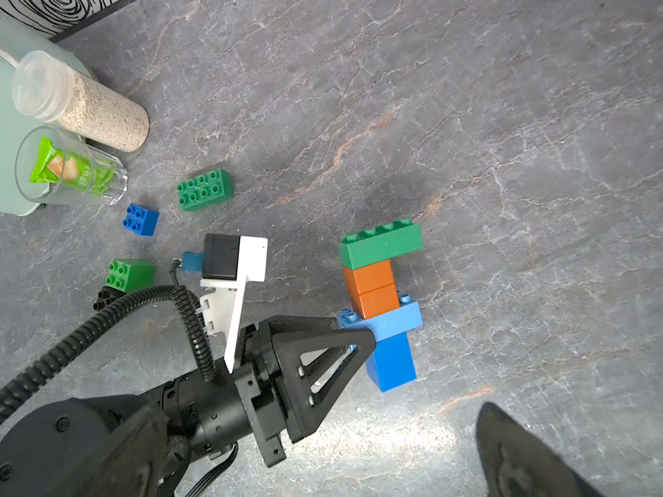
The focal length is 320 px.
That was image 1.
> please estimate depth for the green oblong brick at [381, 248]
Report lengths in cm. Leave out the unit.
25.7
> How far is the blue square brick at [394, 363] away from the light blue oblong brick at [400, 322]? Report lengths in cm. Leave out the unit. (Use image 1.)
3.3
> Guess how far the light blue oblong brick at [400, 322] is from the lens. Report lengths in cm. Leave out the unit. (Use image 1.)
26.2
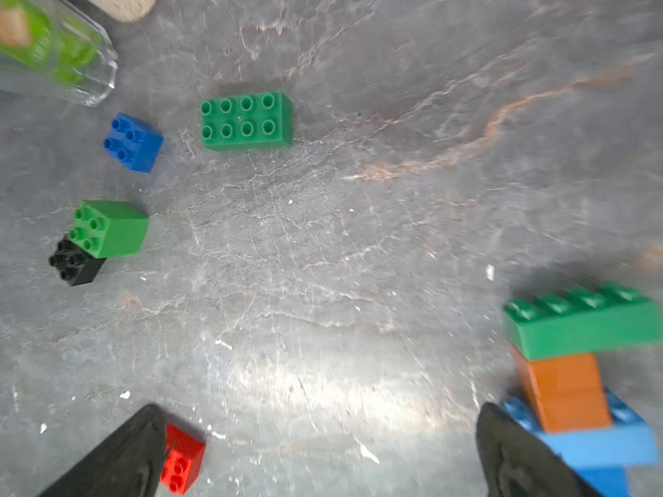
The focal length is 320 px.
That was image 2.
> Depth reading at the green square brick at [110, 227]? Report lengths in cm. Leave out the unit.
23.4
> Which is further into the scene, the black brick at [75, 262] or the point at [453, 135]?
black brick at [75, 262]
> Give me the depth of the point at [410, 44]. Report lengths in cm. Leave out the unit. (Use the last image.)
20.9
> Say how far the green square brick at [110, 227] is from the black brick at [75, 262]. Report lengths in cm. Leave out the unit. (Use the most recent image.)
5.9
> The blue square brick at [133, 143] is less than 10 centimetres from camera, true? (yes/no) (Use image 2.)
No.
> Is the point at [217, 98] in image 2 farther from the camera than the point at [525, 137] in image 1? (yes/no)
No.
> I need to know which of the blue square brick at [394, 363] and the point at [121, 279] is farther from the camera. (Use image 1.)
point at [121, 279]
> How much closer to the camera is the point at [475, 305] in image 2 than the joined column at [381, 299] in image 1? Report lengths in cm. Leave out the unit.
4.4
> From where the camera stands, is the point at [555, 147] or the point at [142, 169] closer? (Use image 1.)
point at [555, 147]
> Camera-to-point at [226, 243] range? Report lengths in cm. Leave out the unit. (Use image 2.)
25.3
